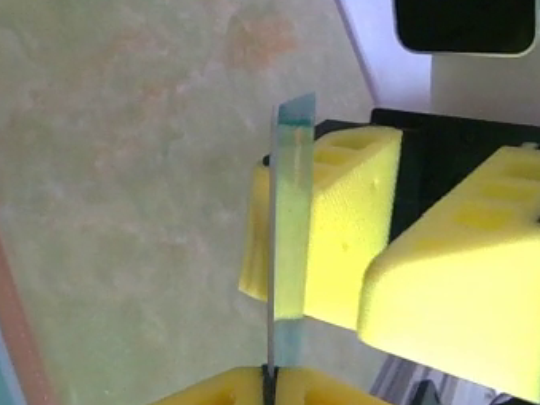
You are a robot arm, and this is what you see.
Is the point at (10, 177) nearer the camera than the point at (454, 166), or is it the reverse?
The point at (454, 166), by the look of it.
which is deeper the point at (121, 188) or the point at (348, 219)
The point at (121, 188) is the more distant one.
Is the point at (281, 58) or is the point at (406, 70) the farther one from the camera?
The point at (406, 70) is more distant.
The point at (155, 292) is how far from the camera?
Somewhere near 29.9 cm.
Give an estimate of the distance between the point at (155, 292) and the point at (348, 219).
roughly 17.0 cm
